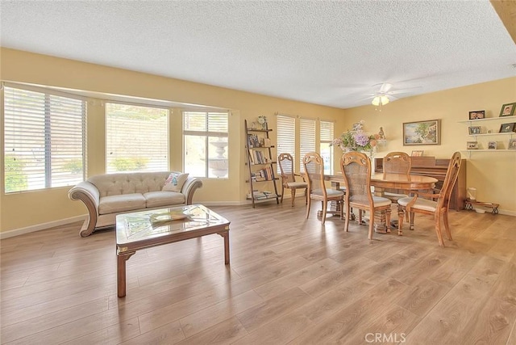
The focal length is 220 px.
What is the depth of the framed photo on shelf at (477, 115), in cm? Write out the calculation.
Endpoints: (468, 115), (485, 114)
True size ≈ 33.2 cm
Size in the image = √((485 − 468)² + (115 − 114)²) = 17 px
Depth = focal length × true size / size in the image = 220 × 33.2 / 17 = 429.6 cm
